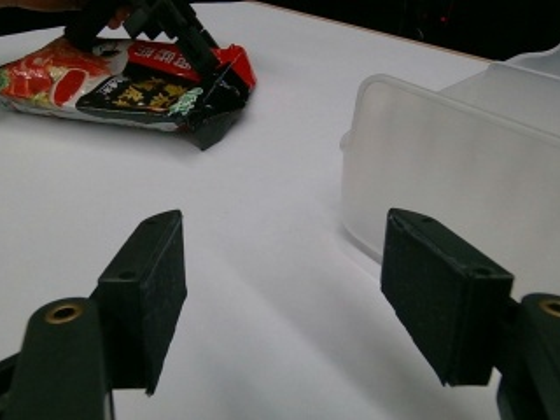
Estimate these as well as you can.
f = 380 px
Quick one: depth of the point at <266, 273>?
About 190 mm.
Quick one: depth of the point at <531, 21>?
About 1551 mm.
Quick one: depth of the point at <28, 202>?
About 225 mm.
Quick one: depth of the point at <308, 86>?
About 372 mm.
